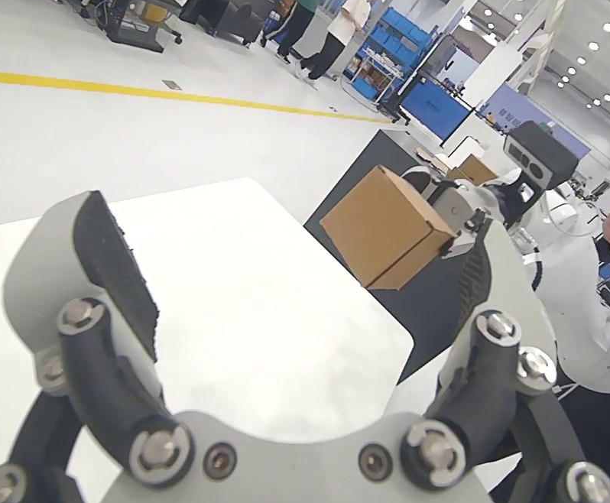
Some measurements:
**The spot at pixel <459, 229> is how far from the spot at pixel <590, 137>? Report lengths in cm.**
773.8 cm.

**How far from the spot at pixel <199, 320> is the spot at pixel <188, 198>? Report lengths in cm.**
29.9 cm.

**Which of the spot at pixel <95, 86> or the spot at pixel <199, 320> is the shorter distance from the camera?**
The spot at pixel <199, 320>.

**Where along the depth axis is the spot at pixel <146, 92>, counting from the camera? Report lengths in cm.**
231.4 cm.

